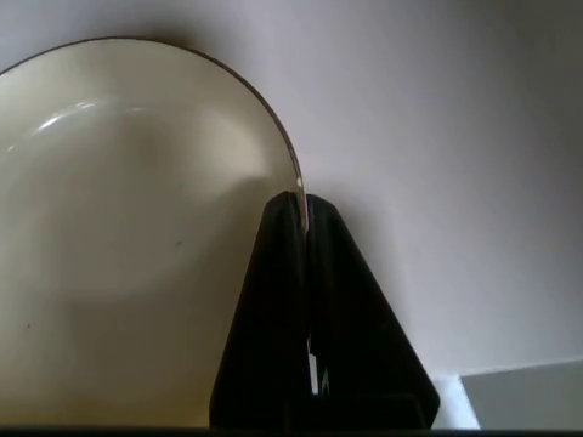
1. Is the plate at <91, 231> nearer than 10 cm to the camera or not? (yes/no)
no
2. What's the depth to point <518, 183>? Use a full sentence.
The distance from the camera to point <518, 183> comes out to 14.4 cm.
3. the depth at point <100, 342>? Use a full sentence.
The picture puts point <100, 342> at a depth of 15.2 cm.
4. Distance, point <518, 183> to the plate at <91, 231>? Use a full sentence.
The plate at <91, 231> lies at a distance from point <518, 183> of about 16.4 cm.
